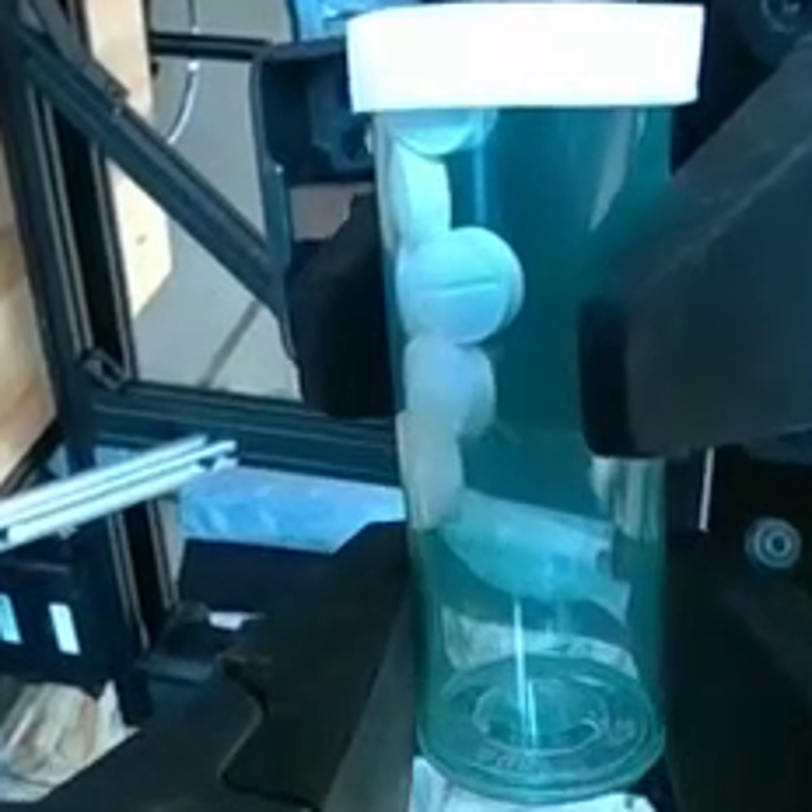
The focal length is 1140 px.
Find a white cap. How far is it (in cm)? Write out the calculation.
Position in the image: (523, 54)
Opposite edges: (348, 57), (698, 52)
Size in the image = sqrt((698 - 348)^2 + (57 - 52)^2) = 350 px
True size ≈ 2.6 cm
Distance from the camera = focal length * true size / size in the image = 1140 * 2.6 / 350 = 8.5 cm
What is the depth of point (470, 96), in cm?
8.4
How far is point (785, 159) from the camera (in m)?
0.092
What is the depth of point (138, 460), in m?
0.652
